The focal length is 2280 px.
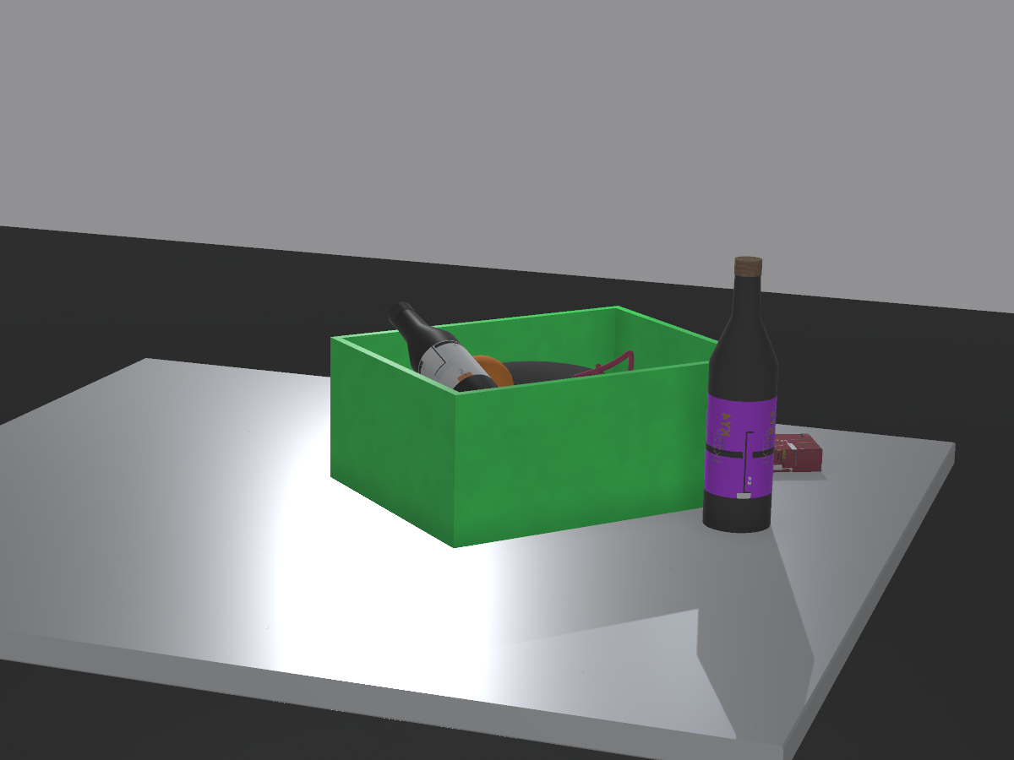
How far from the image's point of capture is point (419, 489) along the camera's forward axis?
2497 millimetres

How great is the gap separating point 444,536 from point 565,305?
15.036ft

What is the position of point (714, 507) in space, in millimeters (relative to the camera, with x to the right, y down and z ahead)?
(230, 141, 2520)

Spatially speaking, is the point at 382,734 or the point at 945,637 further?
the point at 945,637

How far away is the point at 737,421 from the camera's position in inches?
97.80

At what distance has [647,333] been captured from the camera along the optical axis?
2781 millimetres

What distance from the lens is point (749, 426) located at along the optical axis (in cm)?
248.5

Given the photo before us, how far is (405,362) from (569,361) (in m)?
0.232

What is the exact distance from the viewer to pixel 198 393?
10.032ft

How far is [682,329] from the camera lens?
272.5cm

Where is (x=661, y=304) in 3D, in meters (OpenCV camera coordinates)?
(0.478, -0.234, 7.055)

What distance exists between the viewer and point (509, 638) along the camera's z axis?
2.181m

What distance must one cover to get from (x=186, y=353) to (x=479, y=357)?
3.825 metres

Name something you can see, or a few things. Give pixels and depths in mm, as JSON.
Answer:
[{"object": "bottle", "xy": [741, 414], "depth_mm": 2481}]

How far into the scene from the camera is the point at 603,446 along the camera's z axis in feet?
8.248

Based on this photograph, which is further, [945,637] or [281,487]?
[945,637]

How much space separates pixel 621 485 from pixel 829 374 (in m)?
3.758

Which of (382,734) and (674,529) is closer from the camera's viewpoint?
(674,529)
